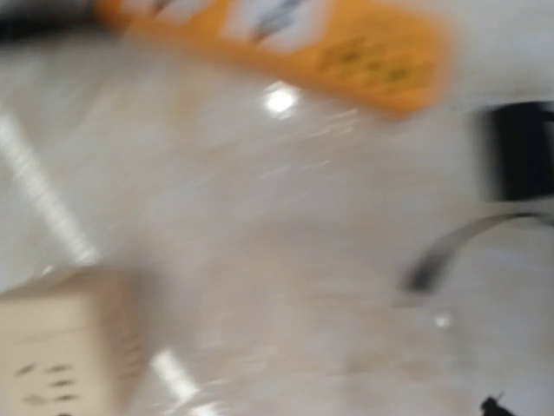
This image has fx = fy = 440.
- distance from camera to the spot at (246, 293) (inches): 8.7
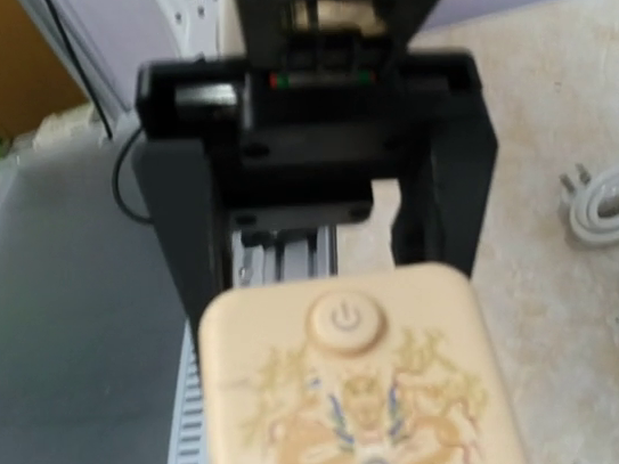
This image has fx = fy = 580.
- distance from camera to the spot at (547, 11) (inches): 23.4
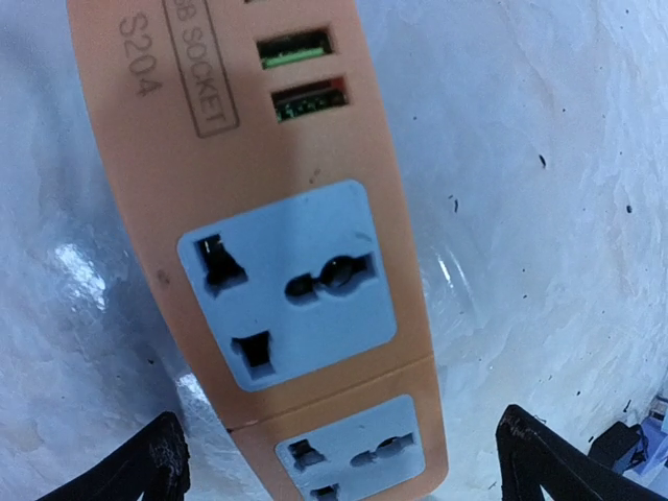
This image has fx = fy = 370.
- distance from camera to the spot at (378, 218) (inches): 2.5
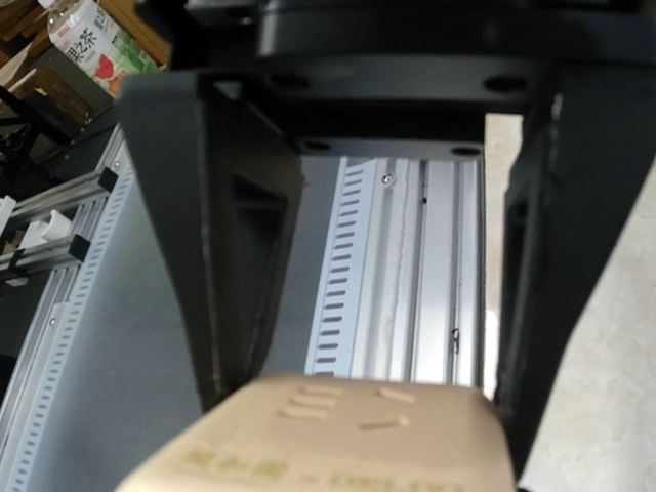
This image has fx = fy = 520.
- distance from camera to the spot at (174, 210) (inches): 3.8
